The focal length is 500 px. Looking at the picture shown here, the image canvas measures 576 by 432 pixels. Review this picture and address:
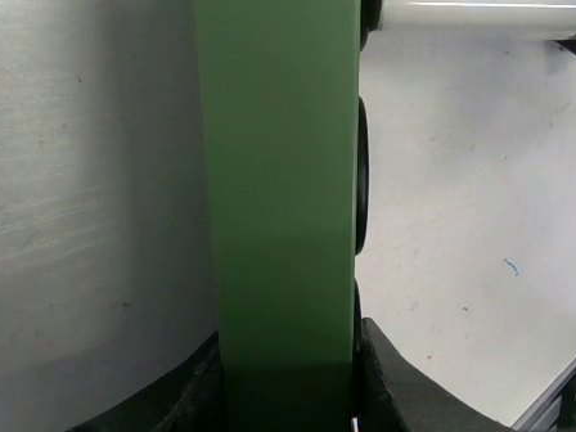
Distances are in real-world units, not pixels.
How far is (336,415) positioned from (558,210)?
9.50 inches

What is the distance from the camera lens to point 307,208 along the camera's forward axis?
96 millimetres

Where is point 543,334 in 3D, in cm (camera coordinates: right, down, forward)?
(17.4, 8.1, 32.4)

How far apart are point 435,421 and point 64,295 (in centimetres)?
8.7

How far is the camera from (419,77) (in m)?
0.179

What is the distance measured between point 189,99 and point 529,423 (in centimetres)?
34.2

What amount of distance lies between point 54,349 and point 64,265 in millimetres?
20

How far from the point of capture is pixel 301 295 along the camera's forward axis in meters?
0.100

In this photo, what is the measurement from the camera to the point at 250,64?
8.9cm

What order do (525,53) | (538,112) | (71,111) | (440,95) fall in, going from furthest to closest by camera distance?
(538,112)
(525,53)
(440,95)
(71,111)

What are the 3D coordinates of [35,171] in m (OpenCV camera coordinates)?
(-0.052, -0.009, 0.108)

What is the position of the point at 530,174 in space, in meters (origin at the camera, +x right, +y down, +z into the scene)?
(0.127, -0.022, 0.253)

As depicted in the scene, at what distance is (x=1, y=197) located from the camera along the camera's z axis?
10.6 centimetres

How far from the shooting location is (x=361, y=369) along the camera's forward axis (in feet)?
0.342

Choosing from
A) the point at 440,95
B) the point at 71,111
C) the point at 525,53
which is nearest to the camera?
the point at 71,111

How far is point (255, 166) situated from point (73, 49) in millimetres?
48

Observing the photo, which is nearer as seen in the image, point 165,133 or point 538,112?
point 165,133

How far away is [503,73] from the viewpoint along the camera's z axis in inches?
8.42

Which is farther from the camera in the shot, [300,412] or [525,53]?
[525,53]

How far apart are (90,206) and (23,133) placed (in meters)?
0.020

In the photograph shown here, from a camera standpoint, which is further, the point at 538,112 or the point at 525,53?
the point at 538,112

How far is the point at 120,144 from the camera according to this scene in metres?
0.118

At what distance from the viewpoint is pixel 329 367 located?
0.105m
